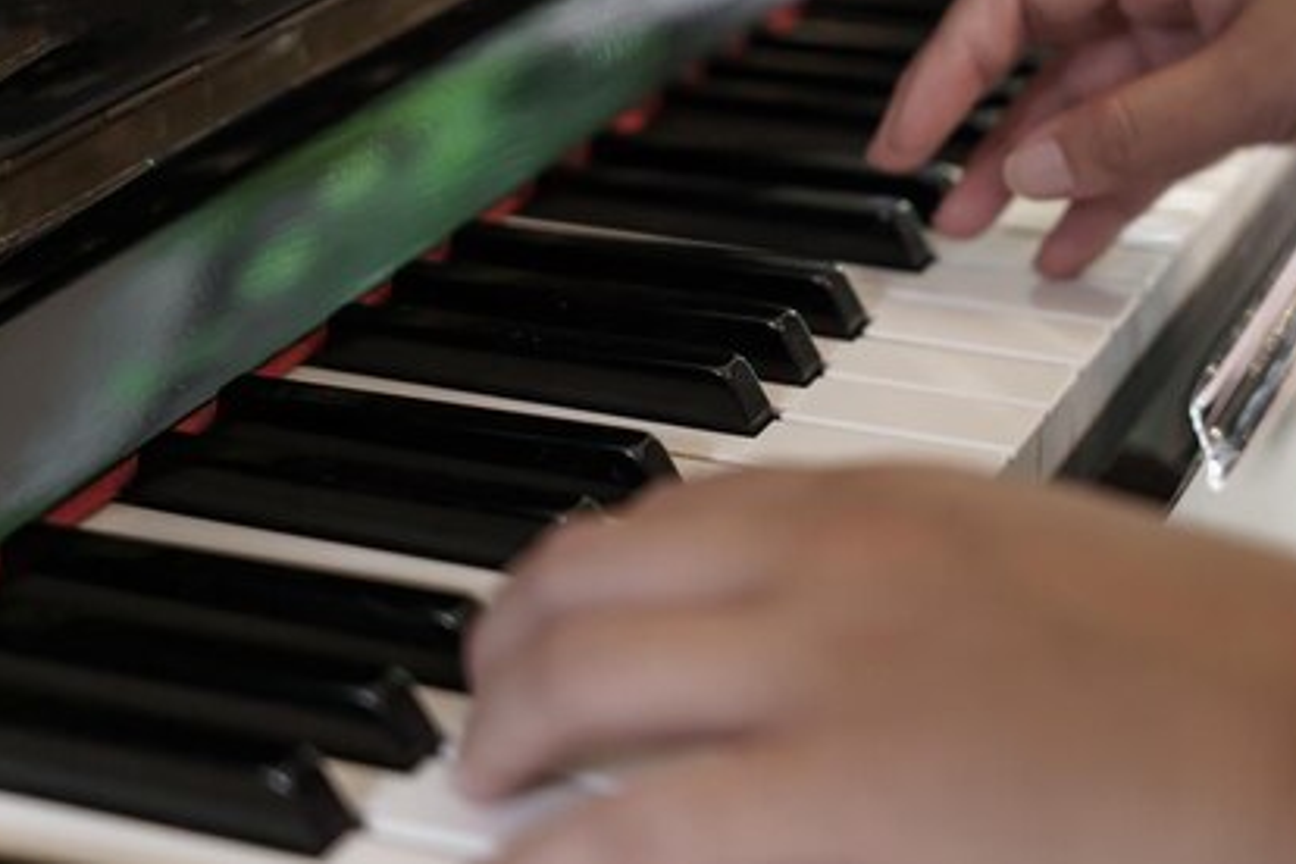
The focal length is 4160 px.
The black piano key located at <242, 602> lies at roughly twenty-seven inches from the camera.
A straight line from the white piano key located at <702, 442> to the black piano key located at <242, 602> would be four inches long.
